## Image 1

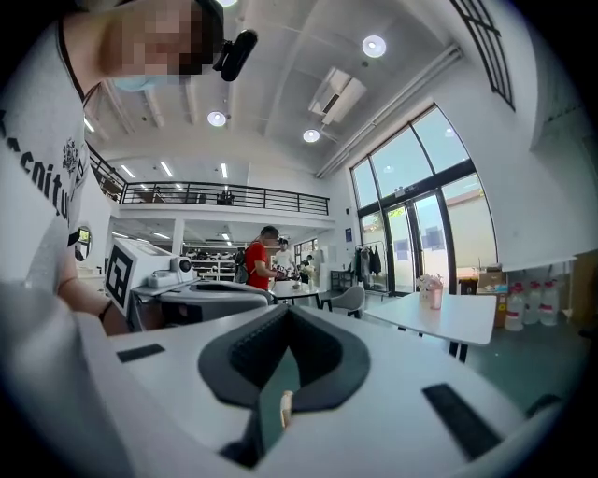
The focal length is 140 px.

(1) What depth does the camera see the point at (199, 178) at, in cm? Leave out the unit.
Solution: 512
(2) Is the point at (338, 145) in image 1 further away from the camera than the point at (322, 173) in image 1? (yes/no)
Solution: no
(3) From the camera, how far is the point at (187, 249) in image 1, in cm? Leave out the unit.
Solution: 403
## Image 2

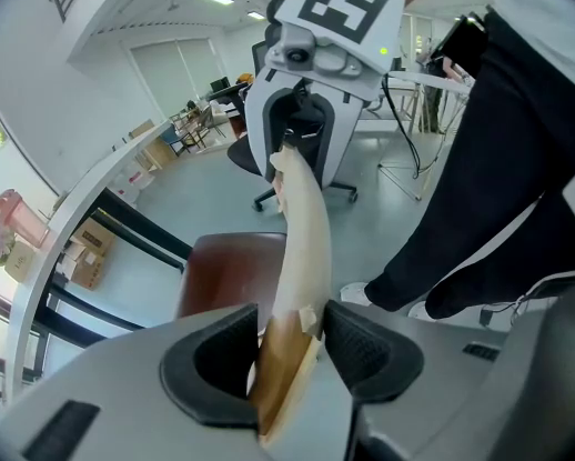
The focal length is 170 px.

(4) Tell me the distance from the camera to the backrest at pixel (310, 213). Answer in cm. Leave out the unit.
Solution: 10
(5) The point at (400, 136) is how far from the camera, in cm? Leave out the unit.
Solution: 131
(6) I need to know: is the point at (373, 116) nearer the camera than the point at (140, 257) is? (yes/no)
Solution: no
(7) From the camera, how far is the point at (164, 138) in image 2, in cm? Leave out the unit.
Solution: 247
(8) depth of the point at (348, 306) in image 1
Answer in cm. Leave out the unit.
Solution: 141
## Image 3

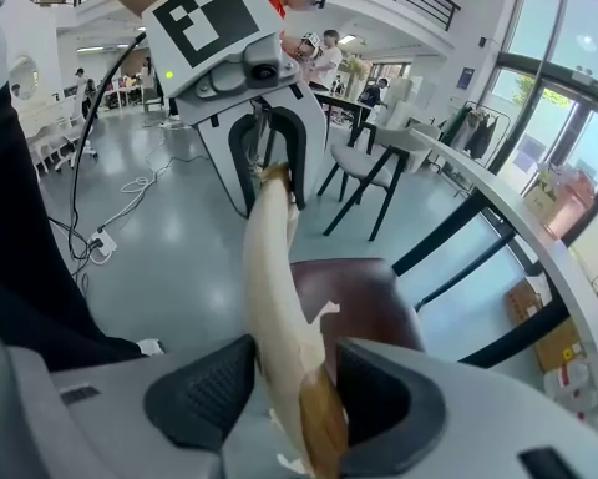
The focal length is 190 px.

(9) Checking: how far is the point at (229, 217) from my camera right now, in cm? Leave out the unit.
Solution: 115
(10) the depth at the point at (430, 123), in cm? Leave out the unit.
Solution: 326
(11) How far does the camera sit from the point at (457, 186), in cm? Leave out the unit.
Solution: 293
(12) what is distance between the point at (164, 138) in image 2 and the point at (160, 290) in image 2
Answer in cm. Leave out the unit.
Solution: 299
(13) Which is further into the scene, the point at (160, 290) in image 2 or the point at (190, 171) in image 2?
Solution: point at (190, 171) in image 2
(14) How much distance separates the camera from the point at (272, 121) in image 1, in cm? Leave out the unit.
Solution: 391
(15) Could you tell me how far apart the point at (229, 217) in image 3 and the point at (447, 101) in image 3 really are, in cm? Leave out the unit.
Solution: 453
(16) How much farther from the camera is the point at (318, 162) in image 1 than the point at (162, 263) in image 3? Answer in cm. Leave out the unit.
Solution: 458
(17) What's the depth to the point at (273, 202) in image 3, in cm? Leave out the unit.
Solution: 14
